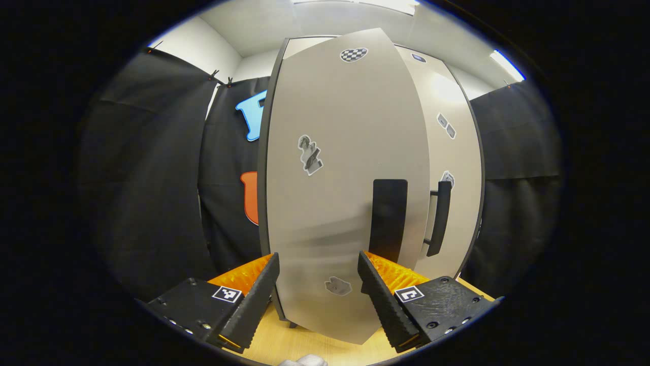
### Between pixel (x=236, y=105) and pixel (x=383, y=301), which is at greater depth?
Pixel (x=236, y=105)

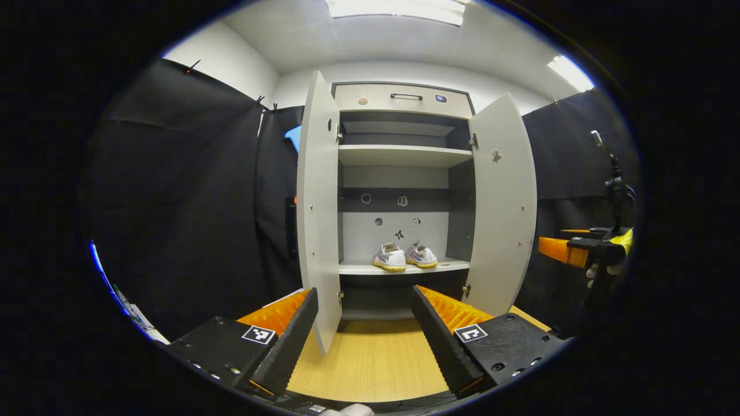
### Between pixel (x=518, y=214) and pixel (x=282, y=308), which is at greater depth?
Pixel (x=518, y=214)

